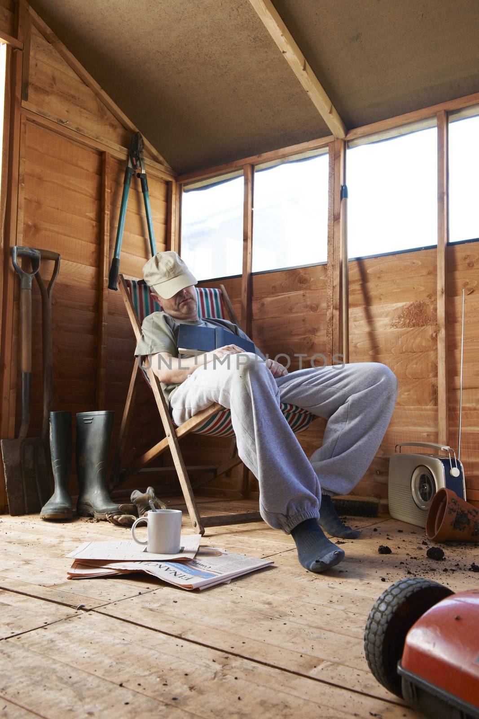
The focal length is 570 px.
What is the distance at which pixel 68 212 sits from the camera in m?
2.77

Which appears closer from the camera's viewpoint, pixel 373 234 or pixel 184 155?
pixel 373 234

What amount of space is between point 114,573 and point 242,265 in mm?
2003

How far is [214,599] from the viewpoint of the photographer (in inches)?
46.6

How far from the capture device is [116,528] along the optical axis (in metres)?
2.05

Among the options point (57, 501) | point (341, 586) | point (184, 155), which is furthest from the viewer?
point (184, 155)

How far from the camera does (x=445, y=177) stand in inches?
98.3

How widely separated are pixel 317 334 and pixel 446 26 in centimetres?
137

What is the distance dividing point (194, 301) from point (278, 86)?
1121 millimetres

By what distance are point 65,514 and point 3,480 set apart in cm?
41

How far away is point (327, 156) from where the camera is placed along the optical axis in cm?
289

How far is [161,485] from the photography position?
3098 millimetres

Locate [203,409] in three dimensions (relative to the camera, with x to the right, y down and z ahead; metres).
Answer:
(-0.13, 0.18, 2.01)

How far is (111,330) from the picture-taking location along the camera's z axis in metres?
2.92

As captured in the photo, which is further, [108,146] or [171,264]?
[108,146]

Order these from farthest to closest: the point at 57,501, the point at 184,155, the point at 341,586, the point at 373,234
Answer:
the point at 184,155
the point at 373,234
the point at 57,501
the point at 341,586

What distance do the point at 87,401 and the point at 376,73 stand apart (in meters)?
2.02

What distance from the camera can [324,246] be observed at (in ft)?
9.28

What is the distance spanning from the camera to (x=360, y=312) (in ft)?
8.73

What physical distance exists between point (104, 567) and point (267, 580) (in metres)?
0.39

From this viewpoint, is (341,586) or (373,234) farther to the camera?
(373,234)

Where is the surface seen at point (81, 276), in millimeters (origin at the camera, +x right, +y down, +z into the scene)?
(-782, -411, 2826)

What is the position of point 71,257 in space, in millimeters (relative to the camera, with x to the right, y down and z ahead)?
(-819, -495, 2771)
